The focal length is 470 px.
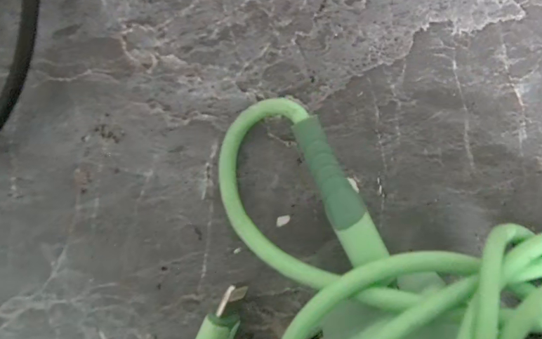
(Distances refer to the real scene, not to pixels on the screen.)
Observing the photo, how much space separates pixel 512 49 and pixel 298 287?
0.251 ft

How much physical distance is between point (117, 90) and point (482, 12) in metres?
0.09

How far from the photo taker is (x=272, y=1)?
0.367 feet

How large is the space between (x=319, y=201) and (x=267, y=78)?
0.099 ft

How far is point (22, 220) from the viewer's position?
121 mm

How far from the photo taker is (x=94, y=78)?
0.383 ft

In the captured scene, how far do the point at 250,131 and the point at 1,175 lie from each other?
5.2 centimetres

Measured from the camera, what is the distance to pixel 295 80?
11.3cm

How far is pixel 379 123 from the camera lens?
0.11 metres

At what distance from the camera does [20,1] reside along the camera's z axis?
4.59 inches

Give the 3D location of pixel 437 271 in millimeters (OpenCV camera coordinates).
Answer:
(36, 20, 99)

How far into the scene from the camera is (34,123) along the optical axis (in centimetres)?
11.9

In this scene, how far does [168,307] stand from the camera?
12.0cm

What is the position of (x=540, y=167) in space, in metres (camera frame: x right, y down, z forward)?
(0.069, 0.000, 0.110)

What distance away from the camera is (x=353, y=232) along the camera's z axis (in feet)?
0.35

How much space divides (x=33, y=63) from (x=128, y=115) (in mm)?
22

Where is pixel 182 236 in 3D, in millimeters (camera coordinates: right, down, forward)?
(-18, 13, 118)

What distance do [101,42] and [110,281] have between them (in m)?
0.05
